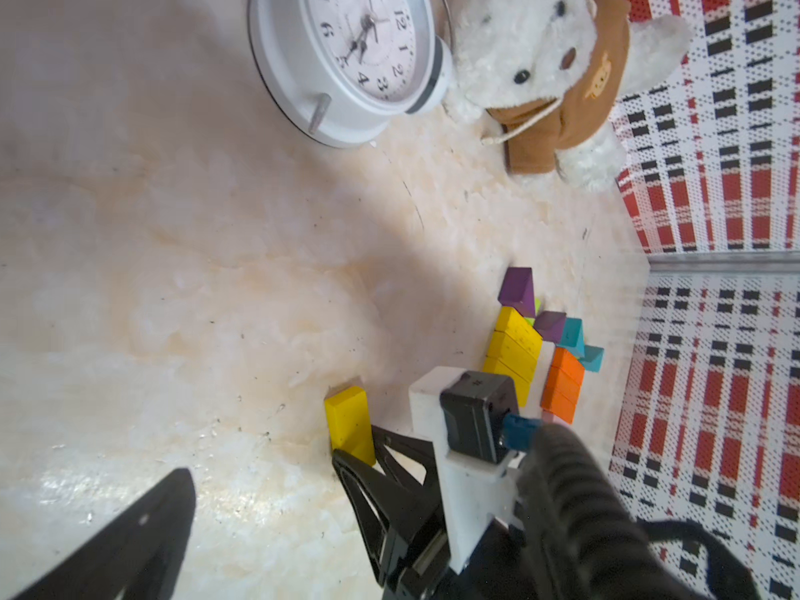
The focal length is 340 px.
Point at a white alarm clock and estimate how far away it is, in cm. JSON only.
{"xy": [353, 61], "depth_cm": 19.9}
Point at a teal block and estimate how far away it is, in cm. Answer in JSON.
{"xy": [593, 357], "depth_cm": 52.5}
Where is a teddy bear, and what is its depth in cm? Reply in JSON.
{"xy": [547, 59], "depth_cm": 26.2}
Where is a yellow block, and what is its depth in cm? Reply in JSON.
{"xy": [347, 407], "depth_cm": 25.5}
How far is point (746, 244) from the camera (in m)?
0.671
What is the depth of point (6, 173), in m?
0.146
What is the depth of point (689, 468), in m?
0.642
